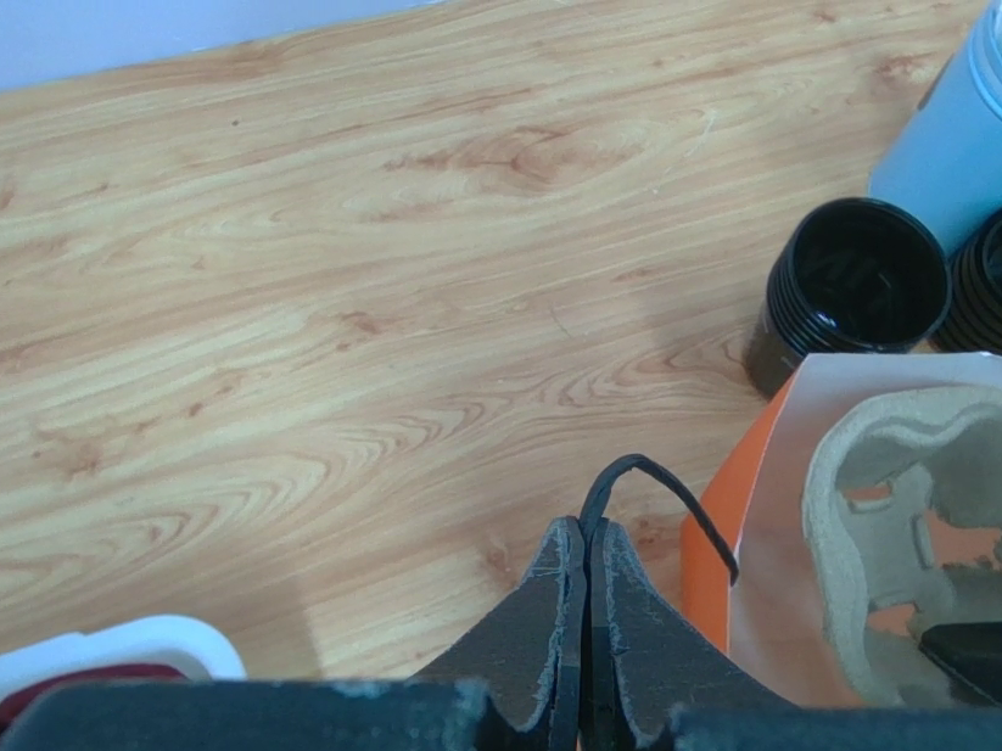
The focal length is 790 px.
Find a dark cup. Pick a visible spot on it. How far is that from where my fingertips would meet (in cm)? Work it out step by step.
Where the fingertips would meet: pixel (588, 546), depth ≈ 14.9 cm
Dark cup: pixel (858, 275), depth ≈ 47.2 cm
Ahead = object depth - fingertip depth = 47.2 - 14.9 = 32.3 cm
Right of the fingertips ≈ 16.1 cm
Down from the fingertips ≈ -12.1 cm
Total distance = sqrt(ahead^2 + right^2 + down^2) = sqrt(32.3^2 + 16.1^2 + (-12.1)^2) = 38.1 cm
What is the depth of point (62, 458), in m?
0.47
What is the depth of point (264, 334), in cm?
50.2
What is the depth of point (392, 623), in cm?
45.8
